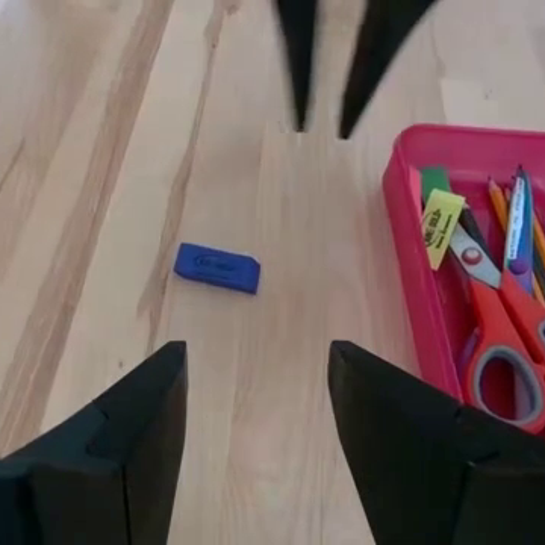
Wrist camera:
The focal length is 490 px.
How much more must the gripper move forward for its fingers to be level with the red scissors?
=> 132 mm.
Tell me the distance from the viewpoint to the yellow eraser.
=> 302 mm.
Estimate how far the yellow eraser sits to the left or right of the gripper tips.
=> Right by 133 mm.
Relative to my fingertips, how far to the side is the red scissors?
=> Right by 155 mm.
